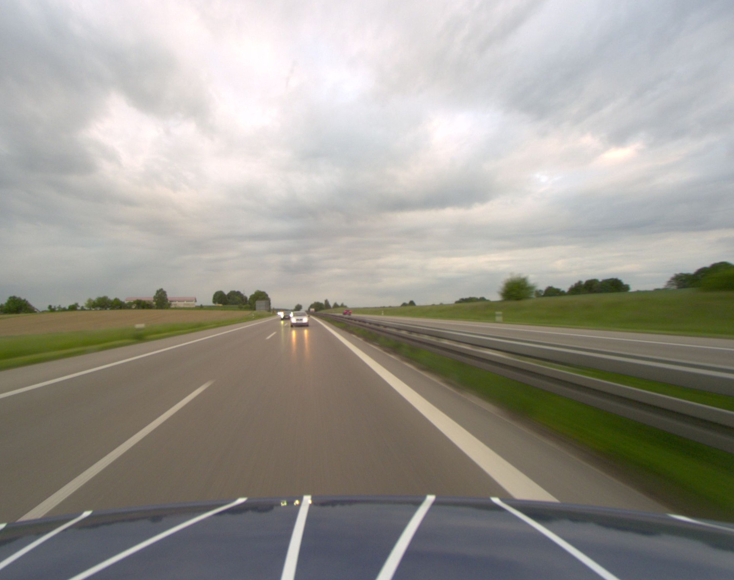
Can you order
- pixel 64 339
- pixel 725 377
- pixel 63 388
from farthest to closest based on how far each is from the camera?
pixel 64 339 > pixel 725 377 > pixel 63 388

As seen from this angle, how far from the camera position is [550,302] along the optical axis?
1753 inches

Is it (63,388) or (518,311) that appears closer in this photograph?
(63,388)

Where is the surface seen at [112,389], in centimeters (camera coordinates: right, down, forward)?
(-571, 220, 724)

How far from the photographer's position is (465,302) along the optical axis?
71724 millimetres

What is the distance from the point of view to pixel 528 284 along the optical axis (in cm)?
5645

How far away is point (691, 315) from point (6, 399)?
33777mm

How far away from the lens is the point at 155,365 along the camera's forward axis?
1068 centimetres

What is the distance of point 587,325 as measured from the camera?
29630mm

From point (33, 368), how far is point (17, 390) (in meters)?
4.16

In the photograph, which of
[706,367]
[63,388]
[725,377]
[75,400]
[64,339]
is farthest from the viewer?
[64,339]

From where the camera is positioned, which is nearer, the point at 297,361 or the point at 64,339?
the point at 297,361

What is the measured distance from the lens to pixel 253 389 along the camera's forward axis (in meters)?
7.26

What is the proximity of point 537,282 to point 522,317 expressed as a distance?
695 inches

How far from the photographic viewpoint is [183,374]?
9.00 metres

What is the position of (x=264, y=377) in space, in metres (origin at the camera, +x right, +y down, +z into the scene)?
(-2.58, 2.15, 8.59)

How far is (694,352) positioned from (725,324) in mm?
10672

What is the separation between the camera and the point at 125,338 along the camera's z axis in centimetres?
2029

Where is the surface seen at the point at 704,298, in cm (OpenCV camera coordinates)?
(2208, 70, 2876)

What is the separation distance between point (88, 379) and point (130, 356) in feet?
15.8

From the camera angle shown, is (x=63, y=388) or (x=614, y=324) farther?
(x=614, y=324)

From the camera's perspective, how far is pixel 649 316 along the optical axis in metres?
27.8

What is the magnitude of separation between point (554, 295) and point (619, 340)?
32.4 meters
